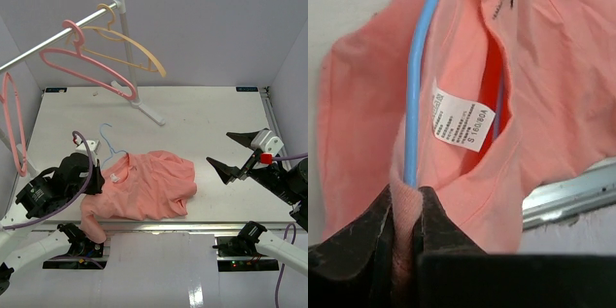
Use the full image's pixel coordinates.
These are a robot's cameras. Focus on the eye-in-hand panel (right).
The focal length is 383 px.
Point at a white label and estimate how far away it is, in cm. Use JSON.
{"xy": [463, 117], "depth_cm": 18.5}
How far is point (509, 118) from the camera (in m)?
0.20
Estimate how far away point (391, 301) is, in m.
0.10
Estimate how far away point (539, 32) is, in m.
0.34
